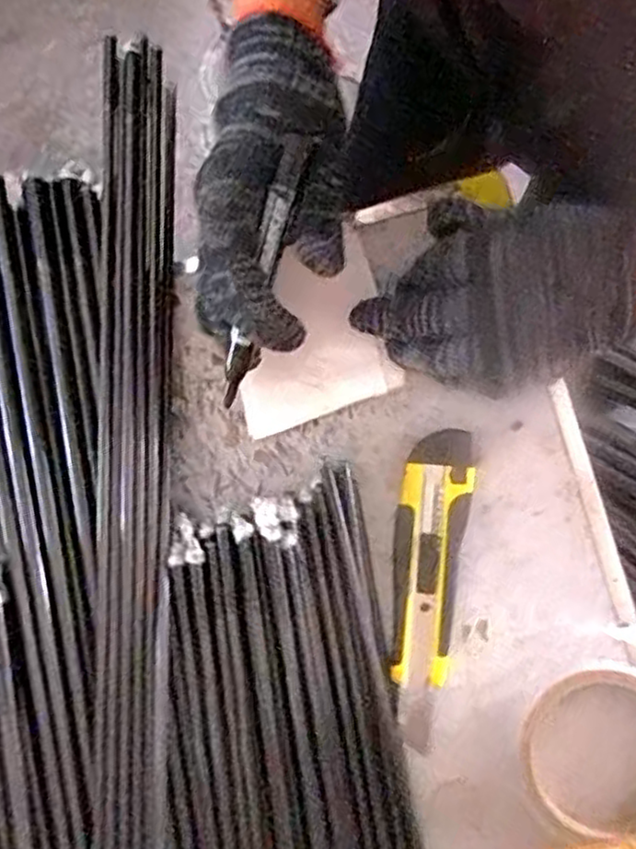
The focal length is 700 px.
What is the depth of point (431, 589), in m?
0.377
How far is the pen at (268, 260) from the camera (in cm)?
33.7
